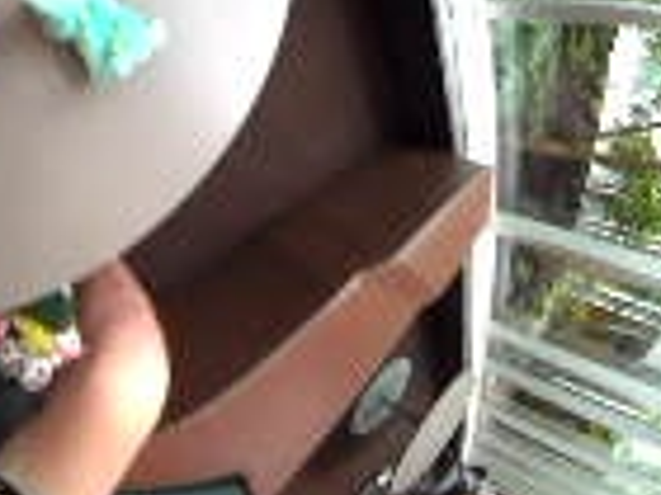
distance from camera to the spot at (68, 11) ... 23.6 cm
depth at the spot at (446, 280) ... 125.5 cm
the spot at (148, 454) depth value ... 62.9 cm
